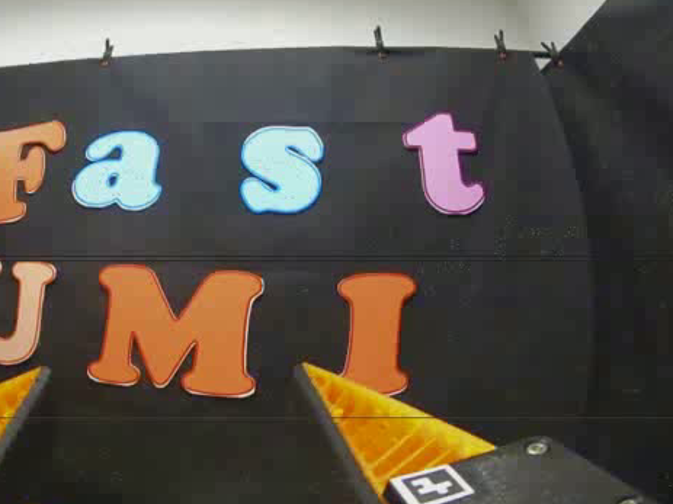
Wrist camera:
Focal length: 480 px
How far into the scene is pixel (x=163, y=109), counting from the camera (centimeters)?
Depth: 115.5 centimeters.
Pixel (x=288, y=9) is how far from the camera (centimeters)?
Around 195.3 centimeters.
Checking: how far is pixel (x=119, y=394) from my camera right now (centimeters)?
That's 92.9 centimeters.
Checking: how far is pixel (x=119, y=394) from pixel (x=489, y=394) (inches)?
Somewhere around 31.5 inches.
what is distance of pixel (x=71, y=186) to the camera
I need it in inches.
Roughly 42.0 inches.
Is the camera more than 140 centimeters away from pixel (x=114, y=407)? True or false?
False
